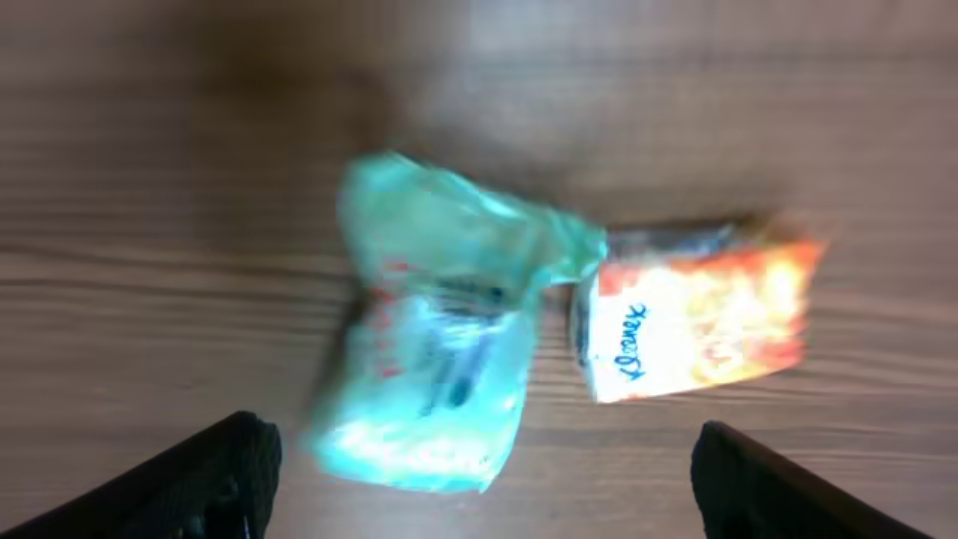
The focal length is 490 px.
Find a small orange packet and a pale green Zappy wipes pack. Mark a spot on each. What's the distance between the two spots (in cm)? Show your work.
Small orange packet: pixel (690, 304), depth ≈ 16.5 cm
Pale green Zappy wipes pack: pixel (460, 249), depth ≈ 14.3 cm
Difference in the image plane ≈ 8.0 cm
Depth difference = 16.5 - 14.3 = 2.2 cm
Total distance = √(difference in the image plane² + depth difference²) = √(8.0² + 2.2²) = 8.3 cm
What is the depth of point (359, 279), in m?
0.176
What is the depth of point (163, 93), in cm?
14.3
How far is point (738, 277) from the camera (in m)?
0.165
